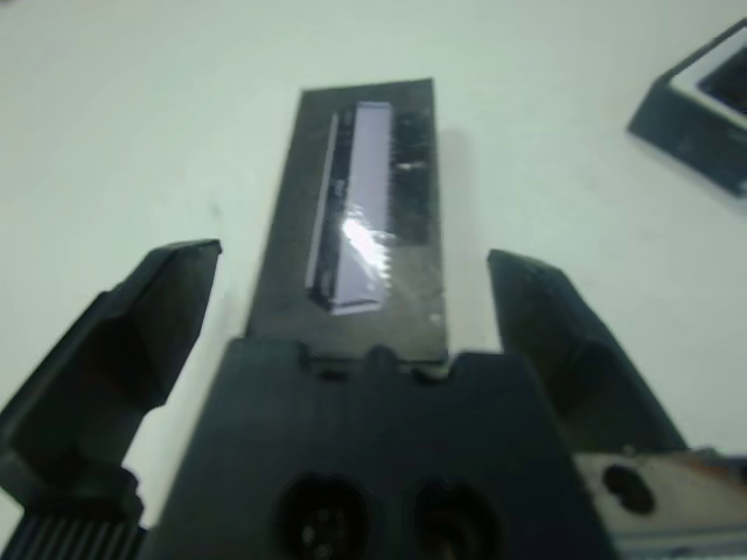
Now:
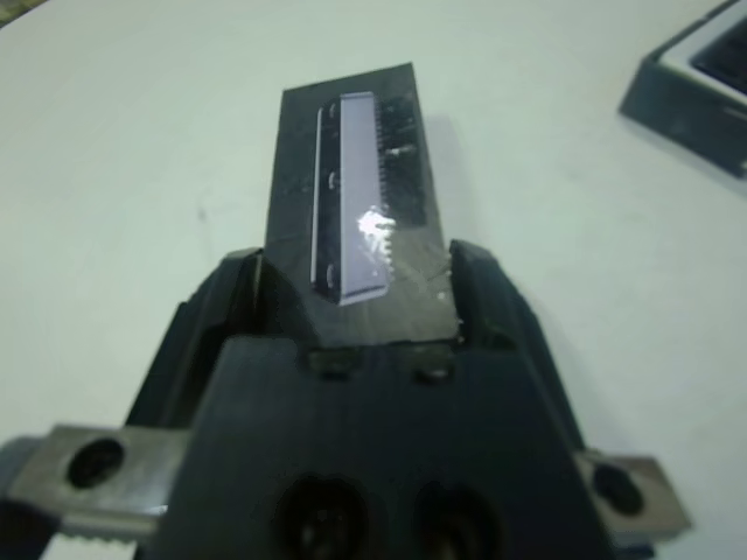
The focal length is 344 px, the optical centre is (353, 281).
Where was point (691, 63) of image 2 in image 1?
[699, 87]
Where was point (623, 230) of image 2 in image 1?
[634, 243]
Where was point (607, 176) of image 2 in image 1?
[618, 191]
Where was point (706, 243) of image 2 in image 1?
[711, 258]
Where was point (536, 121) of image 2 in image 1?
[548, 135]
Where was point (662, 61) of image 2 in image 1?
[672, 84]
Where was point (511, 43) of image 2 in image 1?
[523, 58]
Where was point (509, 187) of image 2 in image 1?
[524, 197]
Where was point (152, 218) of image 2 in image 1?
[159, 214]
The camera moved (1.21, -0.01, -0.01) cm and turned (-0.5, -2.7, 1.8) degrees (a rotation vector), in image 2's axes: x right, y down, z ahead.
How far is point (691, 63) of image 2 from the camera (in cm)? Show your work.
In image 1: (699, 87)
Lens distortion: too large to triangulate
Depth ≈ 10.9 cm
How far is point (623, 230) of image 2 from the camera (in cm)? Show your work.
In image 1: (634, 243)
Lens distortion: small
With the camera's turn undone = (634, 243) rotated by (0.5, 2.7, -1.8) degrees = (661, 229)
Disparity in x = 661 - 623 = 38 px
Pixels from centre = 661 - 353 = 308 px
Depth = (focal length × move right - pixels from centre × move ahead) / disparity = (344 × 1.21 - 308 × (-0.01)) / 38 = (416.24 - (-3.08)) / 38 = 419.32 / 38 = 11.0 cm
